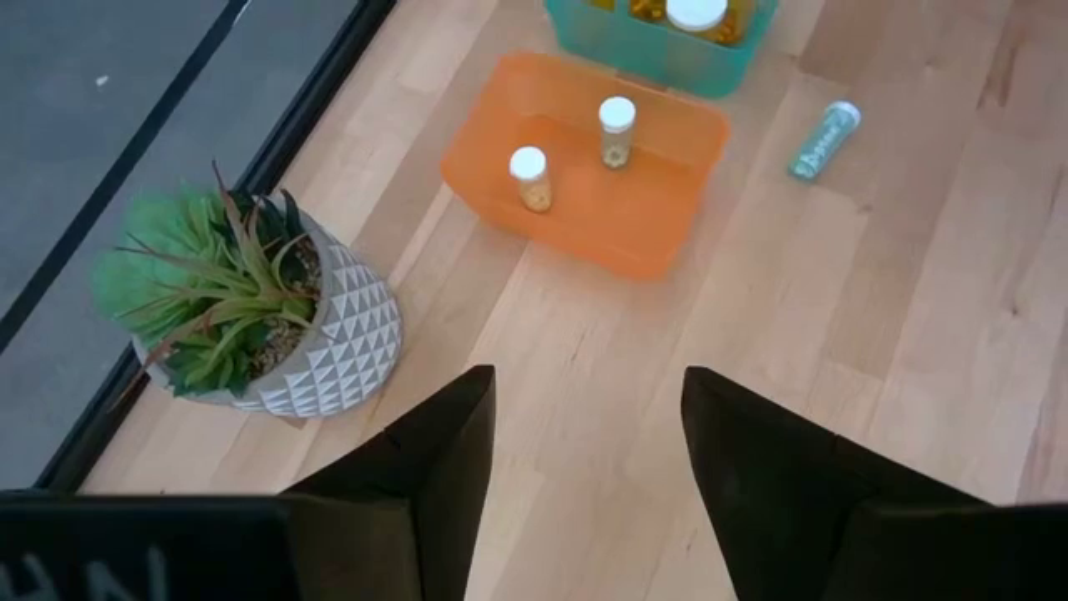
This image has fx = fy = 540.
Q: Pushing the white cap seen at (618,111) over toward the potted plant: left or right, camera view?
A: left
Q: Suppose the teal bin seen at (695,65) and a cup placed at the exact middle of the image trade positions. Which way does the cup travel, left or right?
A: right
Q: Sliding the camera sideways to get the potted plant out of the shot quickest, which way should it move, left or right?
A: right
